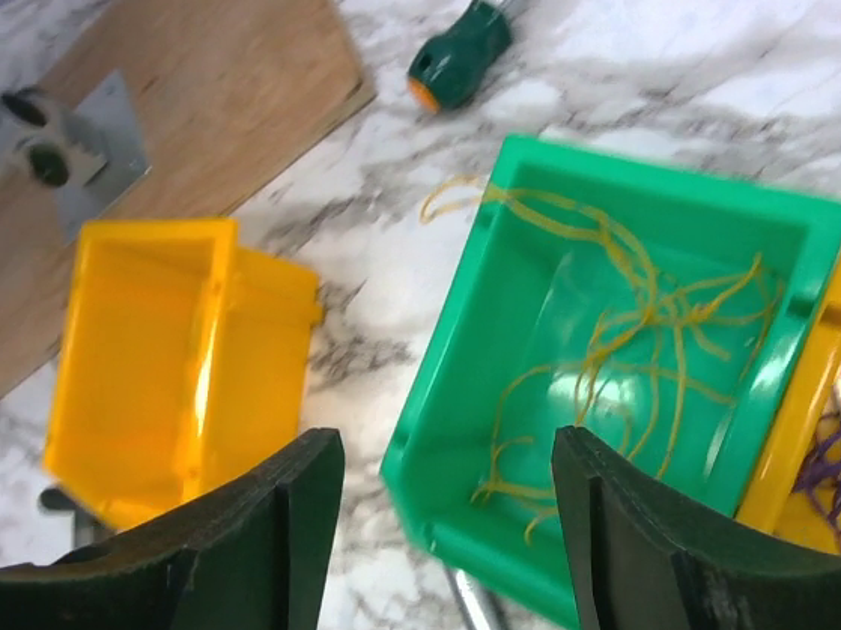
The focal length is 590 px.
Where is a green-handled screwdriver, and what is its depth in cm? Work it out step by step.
Location: (459, 51)
Endpoints: (442, 32), (490, 65)
Apparent size = sqrt((490 - 442)^2 + (65 - 32)^2) = 58 px
True size ≈ 2.9 cm
Depth = focal length * true size / apparent size = 590 * 2.9 / 58 = 29.5 cm
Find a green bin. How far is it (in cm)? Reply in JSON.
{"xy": [453, 436], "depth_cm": 25.3}
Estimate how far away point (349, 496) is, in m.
0.33
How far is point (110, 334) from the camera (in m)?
0.34
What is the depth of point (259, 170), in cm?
37.1
